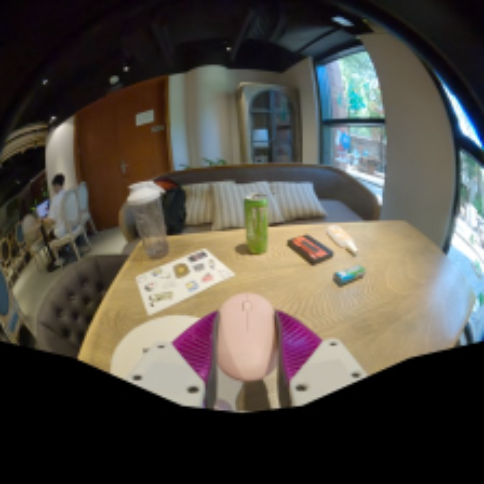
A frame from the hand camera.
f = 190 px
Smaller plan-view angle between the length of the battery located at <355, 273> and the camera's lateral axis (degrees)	8
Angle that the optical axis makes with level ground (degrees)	29
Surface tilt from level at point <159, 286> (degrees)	1
